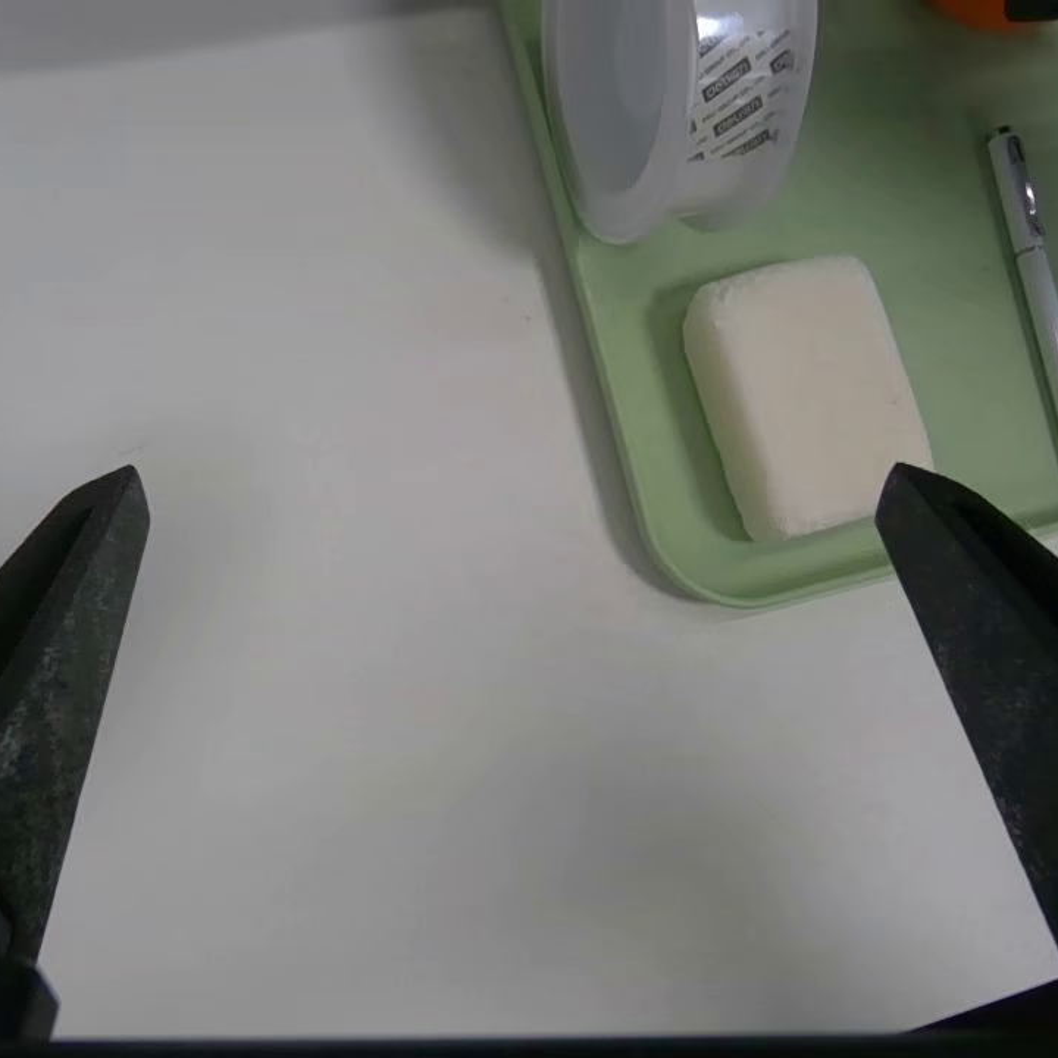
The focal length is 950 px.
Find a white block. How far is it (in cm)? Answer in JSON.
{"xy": [807, 388], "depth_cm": 29.4}
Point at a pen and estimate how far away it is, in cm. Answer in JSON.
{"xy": [1046, 310], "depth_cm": 33.3}
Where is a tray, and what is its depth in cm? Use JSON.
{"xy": [670, 470], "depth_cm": 31.3}
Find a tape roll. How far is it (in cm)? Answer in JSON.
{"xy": [681, 102], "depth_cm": 23.8}
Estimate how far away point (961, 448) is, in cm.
32.9
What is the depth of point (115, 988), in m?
0.273
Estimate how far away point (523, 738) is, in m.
0.298
